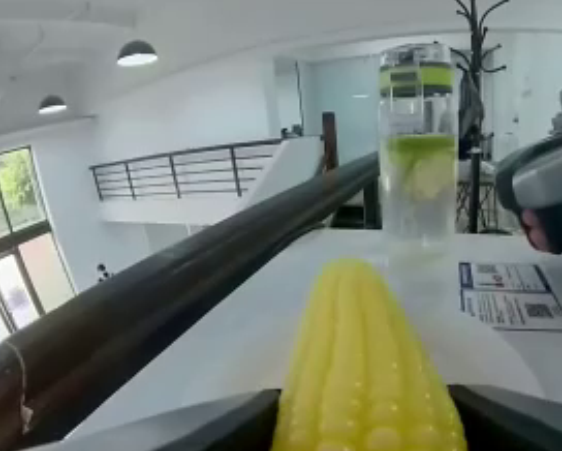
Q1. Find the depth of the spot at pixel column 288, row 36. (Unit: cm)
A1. roughly 396.1 centimeters

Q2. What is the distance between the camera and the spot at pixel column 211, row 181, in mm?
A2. roughly 5540 millimeters

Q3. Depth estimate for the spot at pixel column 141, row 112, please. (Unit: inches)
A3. roughly 232.1 inches

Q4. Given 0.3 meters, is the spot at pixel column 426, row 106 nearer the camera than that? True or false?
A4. true

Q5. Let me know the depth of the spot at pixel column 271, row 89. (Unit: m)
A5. roughly 4.575 meters

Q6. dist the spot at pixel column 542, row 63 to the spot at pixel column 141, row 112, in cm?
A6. roughly 666.2 centimeters

